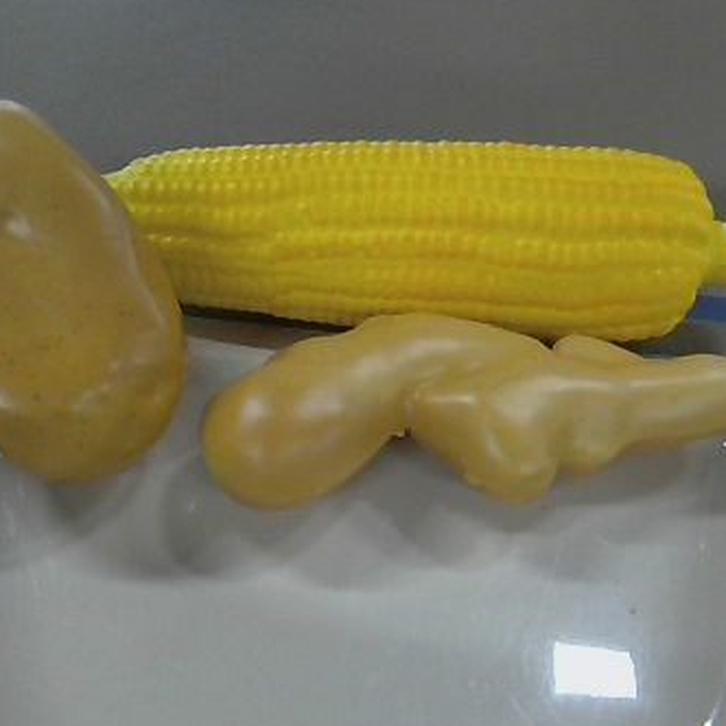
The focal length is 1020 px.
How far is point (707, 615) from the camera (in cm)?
23.9
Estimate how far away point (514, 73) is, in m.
0.363
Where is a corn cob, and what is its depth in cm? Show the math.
Position in the image: (543, 241)
Opposite edges: (453, 313), (463, 143)
Span in pixels = √((463 − 453)² + (313 − 143)²) = 170 px
Actual span ≈ 4.5 cm
Depth = focal length × actual span / span in pixels = 1020 × 4.5 / 170 = 27.0 cm
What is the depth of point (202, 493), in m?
0.254
